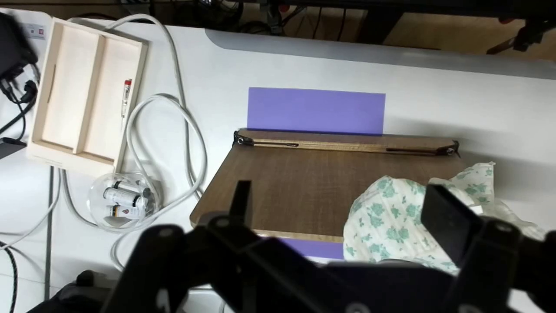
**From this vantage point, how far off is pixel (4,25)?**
Roughly 63.7 centimeters

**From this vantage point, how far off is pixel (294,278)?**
Roughly 8.2 centimeters

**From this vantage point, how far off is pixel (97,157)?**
Roughly 66.4 centimeters

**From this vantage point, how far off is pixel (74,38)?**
Roughly 63.9 centimeters

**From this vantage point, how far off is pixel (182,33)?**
Roughly 62.6 centimeters

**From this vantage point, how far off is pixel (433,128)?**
Roughly 58.5 centimeters

